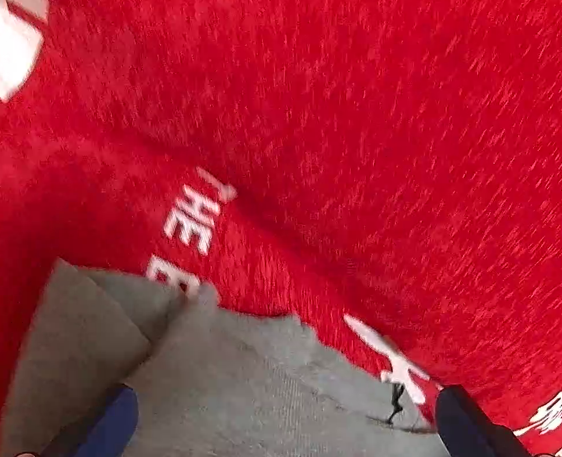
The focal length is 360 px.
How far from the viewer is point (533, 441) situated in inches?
16.96

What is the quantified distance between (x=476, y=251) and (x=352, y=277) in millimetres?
96

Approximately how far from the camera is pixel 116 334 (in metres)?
0.13

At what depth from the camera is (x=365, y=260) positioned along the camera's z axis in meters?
0.25

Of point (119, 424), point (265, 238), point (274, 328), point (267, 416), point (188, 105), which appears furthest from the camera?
point (265, 238)

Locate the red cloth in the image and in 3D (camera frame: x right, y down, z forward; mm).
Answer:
[312, 90], at (16, -76, 185)

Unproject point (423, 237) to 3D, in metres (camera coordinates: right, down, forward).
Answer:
(0.095, 0.004, 0.227)

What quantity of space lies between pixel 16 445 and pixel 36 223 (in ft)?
0.39

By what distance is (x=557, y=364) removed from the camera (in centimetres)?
30.8

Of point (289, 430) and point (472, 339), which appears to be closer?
point (289, 430)

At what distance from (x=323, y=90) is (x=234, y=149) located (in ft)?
0.21

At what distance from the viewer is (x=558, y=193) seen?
0.21m

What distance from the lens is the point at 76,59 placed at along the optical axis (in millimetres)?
191

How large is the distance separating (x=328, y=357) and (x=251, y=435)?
10.4cm

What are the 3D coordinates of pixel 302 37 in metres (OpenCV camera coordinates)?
(0.011, -0.104, 0.174)

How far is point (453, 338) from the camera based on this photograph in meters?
0.28

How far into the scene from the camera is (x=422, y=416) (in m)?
0.29

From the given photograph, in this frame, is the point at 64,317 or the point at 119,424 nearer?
the point at 119,424
